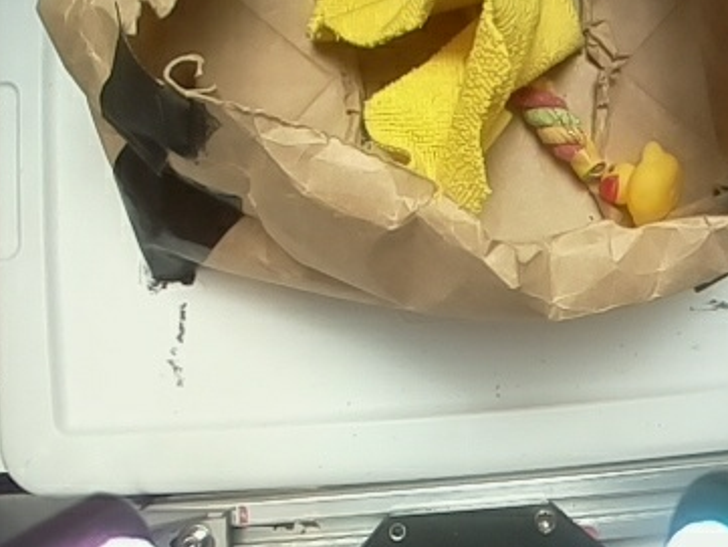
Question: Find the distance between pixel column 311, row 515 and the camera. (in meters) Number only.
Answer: 0.279

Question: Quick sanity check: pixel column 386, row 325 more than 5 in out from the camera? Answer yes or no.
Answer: yes

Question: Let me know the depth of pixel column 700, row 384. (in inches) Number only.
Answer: 10.7

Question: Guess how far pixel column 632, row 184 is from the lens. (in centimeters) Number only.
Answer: 27.1

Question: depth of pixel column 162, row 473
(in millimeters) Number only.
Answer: 282

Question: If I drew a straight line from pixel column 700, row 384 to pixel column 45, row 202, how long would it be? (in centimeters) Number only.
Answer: 29.7

